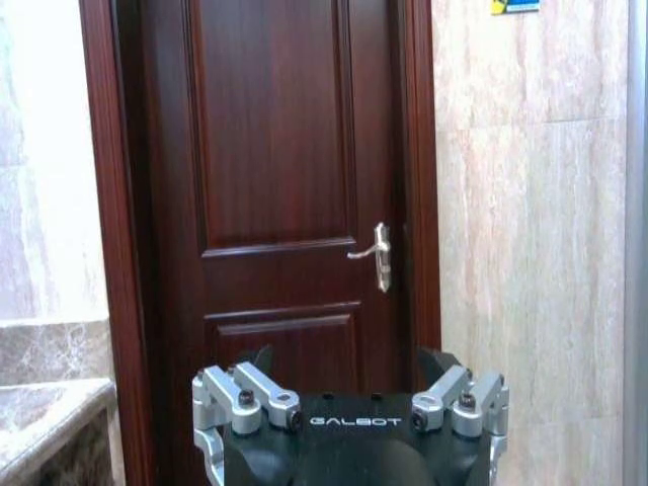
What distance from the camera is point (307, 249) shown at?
0.917 metres

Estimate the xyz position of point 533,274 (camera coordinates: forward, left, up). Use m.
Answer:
(0.837, -0.525, -0.054)

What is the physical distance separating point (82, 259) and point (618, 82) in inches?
54.27

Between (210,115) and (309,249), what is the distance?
38.4 centimetres

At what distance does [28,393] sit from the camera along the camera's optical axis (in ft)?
2.519

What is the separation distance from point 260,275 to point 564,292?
0.798 metres

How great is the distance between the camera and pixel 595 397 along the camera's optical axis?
851 mm

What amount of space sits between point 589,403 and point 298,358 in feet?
2.533

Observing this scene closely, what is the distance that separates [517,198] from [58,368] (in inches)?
46.53

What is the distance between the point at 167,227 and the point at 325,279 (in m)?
0.446

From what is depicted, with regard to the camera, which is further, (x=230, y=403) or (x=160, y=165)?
(x=160, y=165)

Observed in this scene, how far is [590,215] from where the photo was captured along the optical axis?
835mm

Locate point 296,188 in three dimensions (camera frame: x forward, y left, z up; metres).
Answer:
(0.912, 0.086, 0.119)

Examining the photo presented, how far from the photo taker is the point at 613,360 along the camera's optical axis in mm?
848

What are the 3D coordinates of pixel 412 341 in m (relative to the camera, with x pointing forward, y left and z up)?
(0.838, -0.217, -0.181)

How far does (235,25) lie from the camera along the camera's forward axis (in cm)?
88.8

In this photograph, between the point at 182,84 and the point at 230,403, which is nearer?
the point at 230,403

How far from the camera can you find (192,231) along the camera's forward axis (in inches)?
35.73

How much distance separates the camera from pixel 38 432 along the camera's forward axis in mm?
629

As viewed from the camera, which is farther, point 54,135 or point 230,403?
point 54,135

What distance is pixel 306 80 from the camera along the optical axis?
2.952 feet
